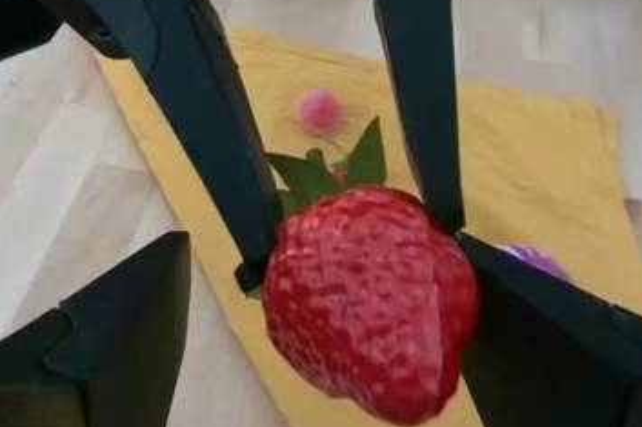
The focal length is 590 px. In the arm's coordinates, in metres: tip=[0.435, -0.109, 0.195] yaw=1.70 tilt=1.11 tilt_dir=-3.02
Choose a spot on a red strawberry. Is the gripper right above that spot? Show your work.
Red strawberry: pixel (371, 291)
Where the gripper would land: (318, 261)
Error right in the picture ≈ 0.004 m
Error up in the picture ≈ -0.021 m
Picture right, in the arm's axes = (cos(yaw), sin(yaw)) = (cos(1.70), sin(1.70)) = (-0.129, 0.992)
Picture up, in the arm's axes = (-sin(yaw), cos(yaw)) = (-0.992, -0.129)
Move = error right · picture right + error up · picture up = 0.004 · (-0.129, 0.992) + (-0.021) · (-0.992, -0.129) = (0.020, 0.007) m
Target = tip + move = (0.435, -0.109) + (0.020, 0.007) = (0.455, -0.102) m
Length of the move = √(0.020² + 0.007²) = 0.021 m
Lined up (within 0.02 m)? 0.021 ≥ 0.02, so no
